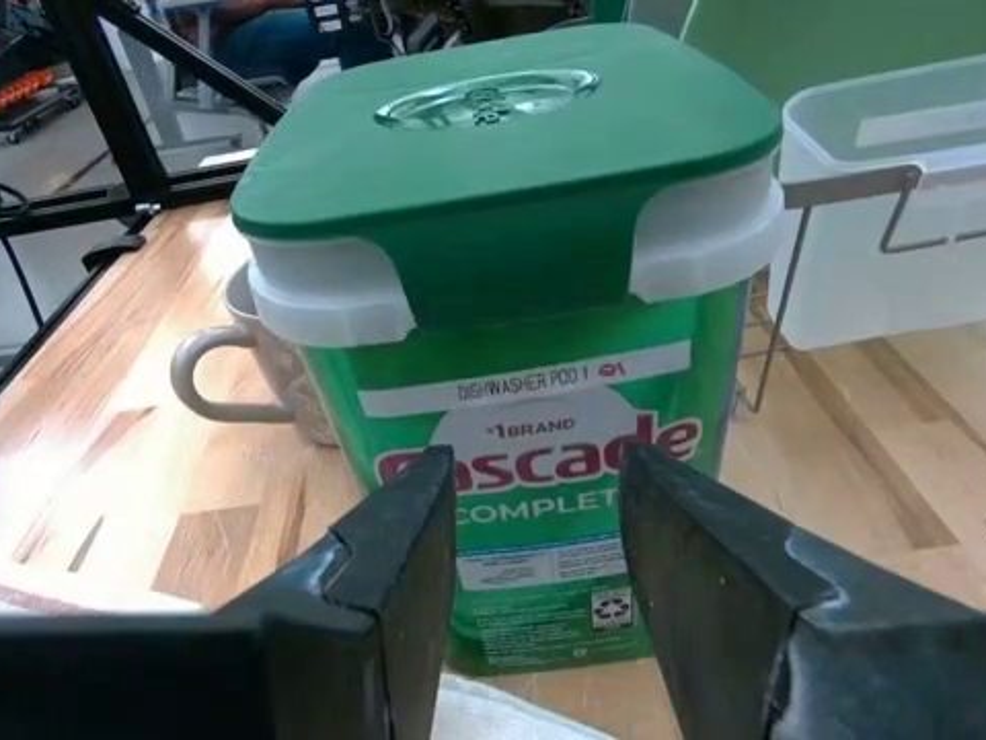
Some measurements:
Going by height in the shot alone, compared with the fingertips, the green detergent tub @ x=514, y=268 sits higher.
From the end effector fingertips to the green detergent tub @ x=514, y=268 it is 1.9 inches.
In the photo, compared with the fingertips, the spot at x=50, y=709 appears lower.
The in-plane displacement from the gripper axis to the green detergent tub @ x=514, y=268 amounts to 0.1 inches to the left and 1.0 inches up.
